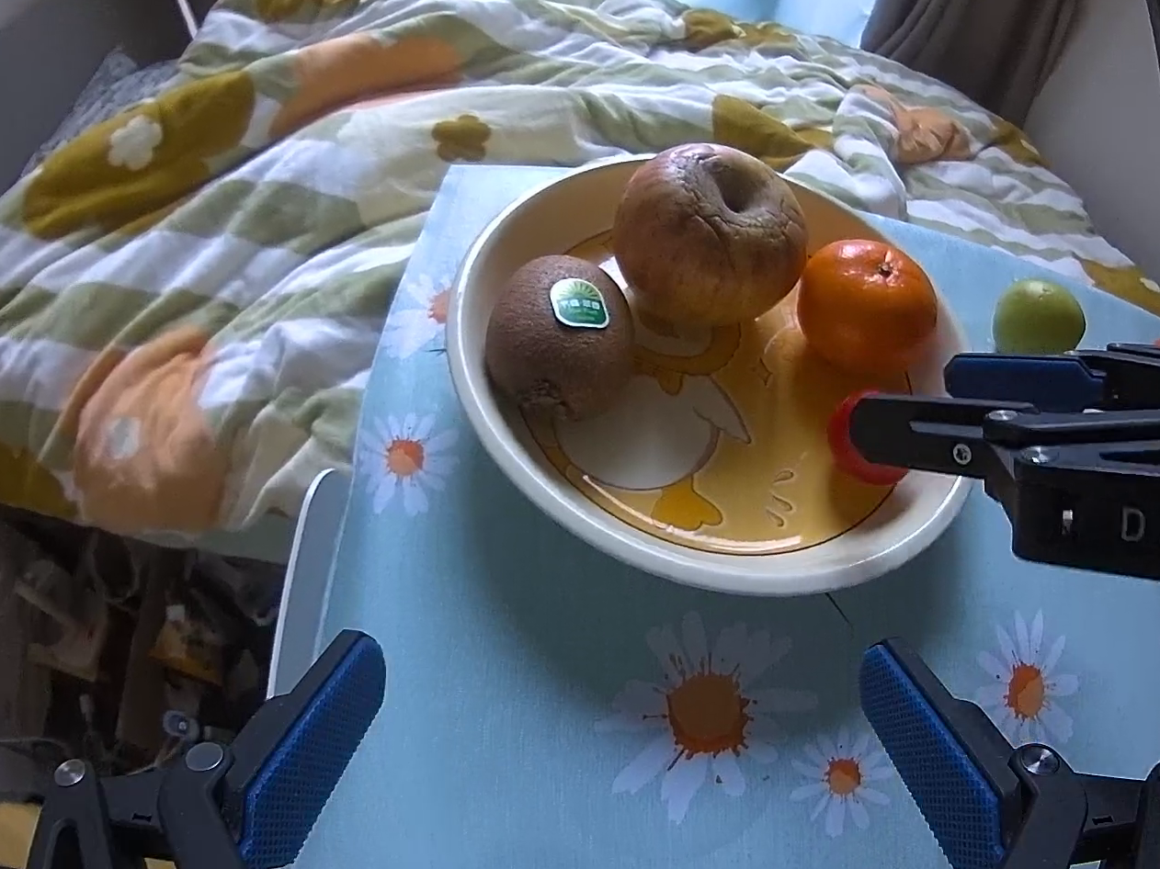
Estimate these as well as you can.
Is it wrong to say that the brown kiwi near (544, 363) sits right of the orange near (866, 301) from the camera's point of view? -> yes
Suppose the camera were aimed squarely at the orange near (866, 301). Which way, left or right, should it pan to center the brown kiwi near (544, 363)? -> left
